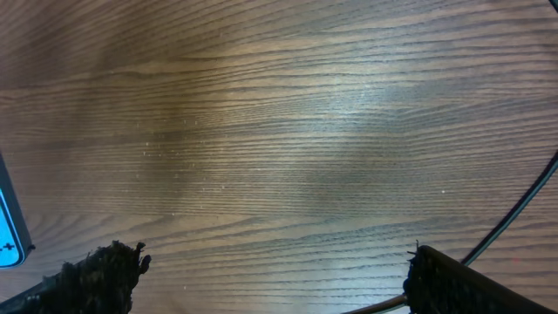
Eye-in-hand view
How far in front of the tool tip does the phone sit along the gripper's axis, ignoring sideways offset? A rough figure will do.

About 3 cm.

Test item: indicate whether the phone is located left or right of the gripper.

Left.

